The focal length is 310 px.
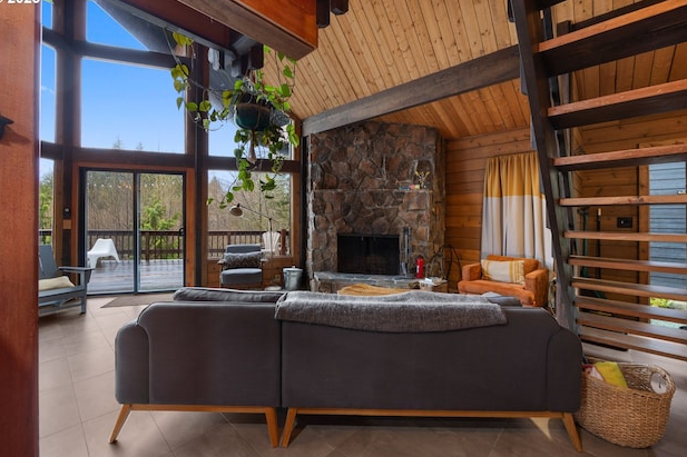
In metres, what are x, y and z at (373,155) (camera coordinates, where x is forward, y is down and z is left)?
(5.00, -1.20, -0.49)

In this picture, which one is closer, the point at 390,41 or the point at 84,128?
the point at 390,41

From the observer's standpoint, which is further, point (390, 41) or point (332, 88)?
point (332, 88)

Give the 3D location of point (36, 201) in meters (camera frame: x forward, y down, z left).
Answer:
(0.69, -0.06, 0.69)

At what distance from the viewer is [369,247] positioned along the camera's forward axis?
5145 mm

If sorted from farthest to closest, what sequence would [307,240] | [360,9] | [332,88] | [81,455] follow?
[307,240] > [332,88] > [360,9] > [81,455]

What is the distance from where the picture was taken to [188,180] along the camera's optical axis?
509 cm

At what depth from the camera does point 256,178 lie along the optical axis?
5.58m

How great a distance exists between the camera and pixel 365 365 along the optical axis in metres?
1.54

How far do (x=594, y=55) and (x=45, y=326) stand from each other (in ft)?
16.5

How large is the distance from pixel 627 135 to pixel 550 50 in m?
3.58

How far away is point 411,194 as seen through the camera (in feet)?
15.8

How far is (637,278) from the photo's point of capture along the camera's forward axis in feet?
12.4

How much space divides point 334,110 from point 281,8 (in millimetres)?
3546

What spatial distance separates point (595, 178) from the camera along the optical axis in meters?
4.05

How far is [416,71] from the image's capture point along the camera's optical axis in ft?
11.6

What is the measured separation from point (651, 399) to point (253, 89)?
105 inches

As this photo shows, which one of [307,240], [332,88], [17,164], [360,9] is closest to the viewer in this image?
[17,164]

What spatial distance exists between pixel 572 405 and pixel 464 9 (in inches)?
131

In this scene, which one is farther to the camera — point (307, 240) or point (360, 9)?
point (307, 240)

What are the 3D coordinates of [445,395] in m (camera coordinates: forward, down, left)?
(1.53, 0.83, -0.51)

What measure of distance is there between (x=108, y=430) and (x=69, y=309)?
3.12m

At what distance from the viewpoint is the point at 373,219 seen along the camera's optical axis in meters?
5.03
